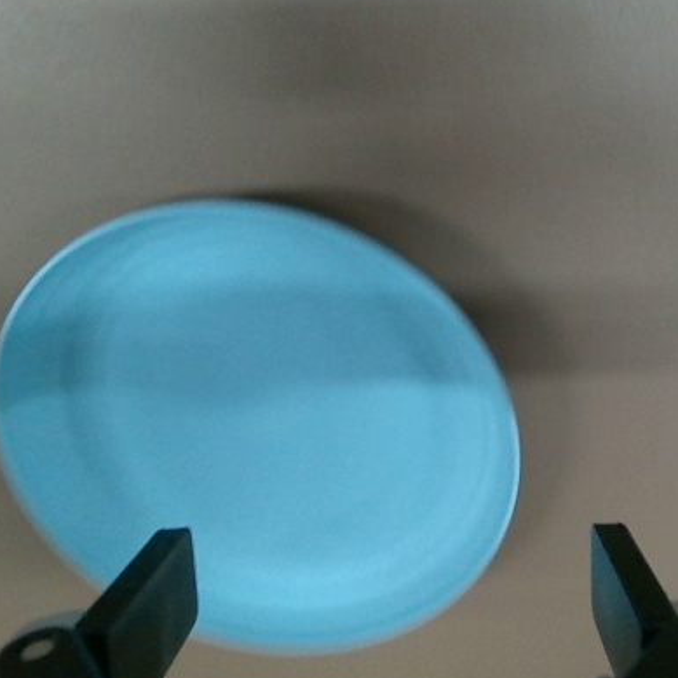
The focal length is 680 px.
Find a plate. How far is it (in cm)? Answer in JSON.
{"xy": [255, 417], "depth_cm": 28.0}
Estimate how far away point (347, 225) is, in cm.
24.5
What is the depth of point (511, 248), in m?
0.244
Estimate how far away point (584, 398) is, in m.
0.265
